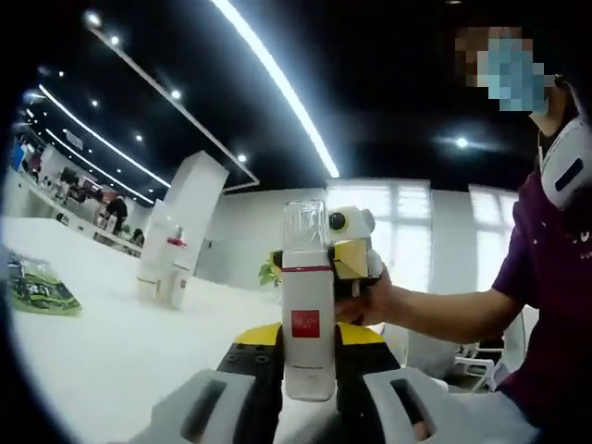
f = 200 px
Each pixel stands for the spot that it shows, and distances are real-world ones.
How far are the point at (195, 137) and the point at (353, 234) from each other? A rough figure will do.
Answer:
3.2 m
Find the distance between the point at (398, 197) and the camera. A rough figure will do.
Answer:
2.5 m
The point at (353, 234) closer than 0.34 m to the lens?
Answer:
yes
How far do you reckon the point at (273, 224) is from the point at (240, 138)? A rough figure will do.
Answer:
1.4 m
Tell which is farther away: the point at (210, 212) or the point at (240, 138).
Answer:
the point at (210, 212)
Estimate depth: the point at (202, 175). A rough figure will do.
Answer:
2.6 m
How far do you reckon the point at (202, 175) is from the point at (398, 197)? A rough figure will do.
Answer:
2.9 m
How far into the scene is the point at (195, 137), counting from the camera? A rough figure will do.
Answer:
2.5 m
